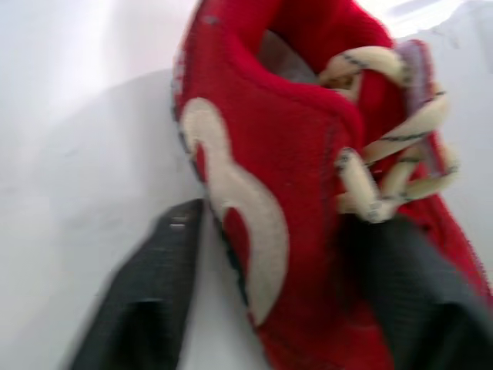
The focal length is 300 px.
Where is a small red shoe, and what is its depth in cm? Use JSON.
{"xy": [291, 156], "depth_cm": 6.8}
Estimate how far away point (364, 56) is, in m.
0.079
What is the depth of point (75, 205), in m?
0.093
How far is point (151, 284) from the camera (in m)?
0.062
